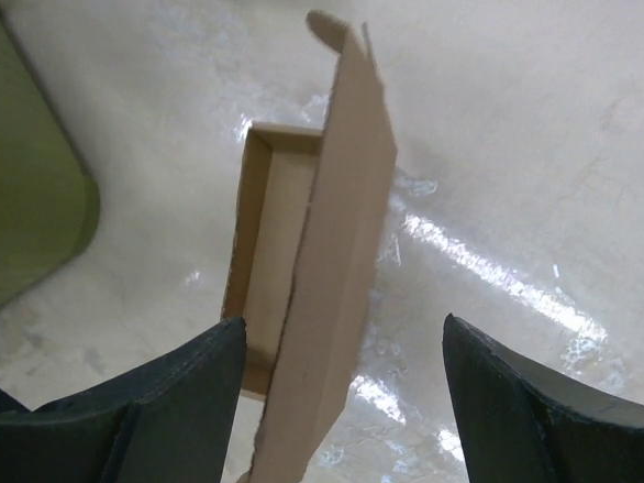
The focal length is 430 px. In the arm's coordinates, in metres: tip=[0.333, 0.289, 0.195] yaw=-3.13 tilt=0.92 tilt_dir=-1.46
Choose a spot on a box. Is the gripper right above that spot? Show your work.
Box: at (311, 241)
Where the gripper would land: (376, 304)
Error right in the image ≈ -0.011 m
Error up in the image ≈ 0.029 m
Image right, in the arm's axes = (cos(yaw), sin(yaw)) = (cos(-3.13), sin(-3.13)) = (-1.000, -0.012)
Image up, in the arm's axes = (-sin(yaw), cos(yaw)) = (0.012, -1.000)
Move = error right × image right + error up × image up = -0.011 × (-1.000, -0.012) + 0.029 × (0.012, -1.000) = (0.011, -0.029) m
Target = tip + move = (0.333, 0.289) + (0.011, -0.029) = (0.344, 0.260) m
Distance to move = √(0.011² + (-0.029)²) = 0.031 m
Lined up (within 0.02 m)? 0.031 ≥ 0.02, so no
